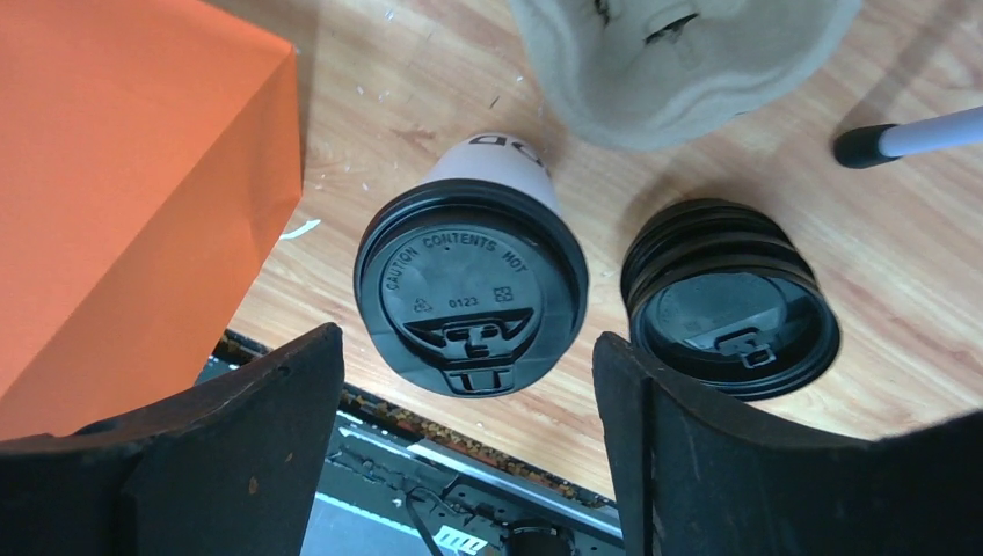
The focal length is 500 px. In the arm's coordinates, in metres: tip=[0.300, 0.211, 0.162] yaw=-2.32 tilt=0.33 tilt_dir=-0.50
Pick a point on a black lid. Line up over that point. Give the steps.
Black lid: pixel (468, 265)
Going straight down, the gripper lands at: (477, 278)
Gap right in the picture ≈ -0.003 m
Gap up in the picture ≈ 0.005 m
Picture right, in the arm's axes = (cos(yaw), sin(yaw)) = (cos(-2.32), sin(-2.32)) = (-0.681, -0.732)
Picture up, in the arm's axes = (-sin(yaw), cos(yaw)) = (0.732, -0.681)
Move = gap right · picture right + gap up · picture up = -0.003 · (-0.681, -0.732) + 0.005 · (0.732, -0.681) = (0.006, -0.001) m
Target = tip + move = (0.300, 0.211) + (0.006, -0.001) = (0.306, 0.210) m
Length of the move = √(0.006² + (-0.001)²) = 0.006 m
Lined up before the move (within 0.02 m)? 0.006 < 0.02, so yes
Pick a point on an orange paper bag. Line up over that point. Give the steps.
Orange paper bag: pixel (152, 133)
Going straight down, the gripper lands at: (477, 278)
Gap right in the picture ≈ -0.109 m
Gap up in the picture ≈ 0.049 m
Picture right, in the arm's axes = (cos(yaw), sin(yaw)) = (cos(-2.32), sin(-2.32)) = (-0.681, -0.732)
Picture up, in the arm's axes = (-sin(yaw), cos(yaw)) = (0.732, -0.681)
Move = gap right · picture right + gap up · picture up = -0.109 · (-0.681, -0.732) + 0.049 · (0.732, -0.681) = (0.110, 0.046) m
Target = tip + move = (0.300, 0.211) + (0.110, 0.046) = (0.410, 0.257) m
Length of the move = √(0.110² + 0.046²) = 0.119 m
Lined up before the move (within 0.02 m)? 0.119 ≥ 0.02, so no
